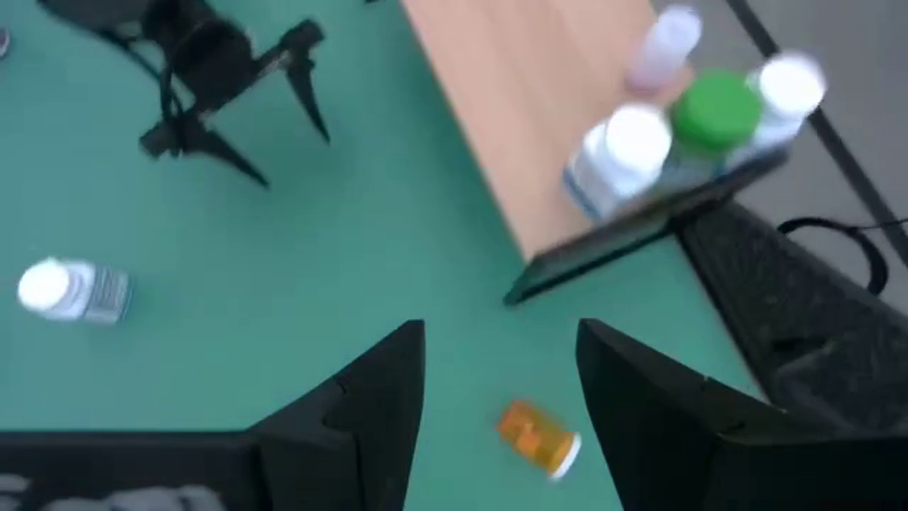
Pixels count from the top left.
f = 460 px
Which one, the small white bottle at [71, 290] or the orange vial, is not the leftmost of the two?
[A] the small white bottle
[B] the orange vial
B
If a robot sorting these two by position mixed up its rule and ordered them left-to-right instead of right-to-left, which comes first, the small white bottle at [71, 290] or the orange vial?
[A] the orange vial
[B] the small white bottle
B
